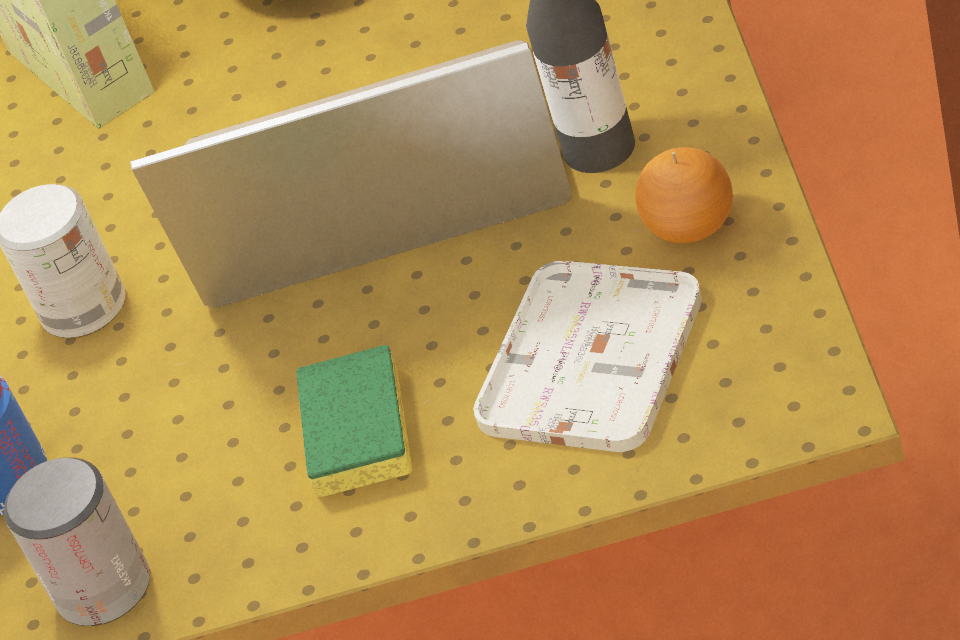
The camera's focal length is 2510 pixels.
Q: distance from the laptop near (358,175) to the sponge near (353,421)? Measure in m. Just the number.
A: 0.20
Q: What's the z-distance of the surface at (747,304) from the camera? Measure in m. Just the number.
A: 1.89
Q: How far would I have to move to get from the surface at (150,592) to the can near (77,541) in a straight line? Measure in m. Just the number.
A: 0.10
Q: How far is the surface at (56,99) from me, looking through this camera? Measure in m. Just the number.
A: 2.27
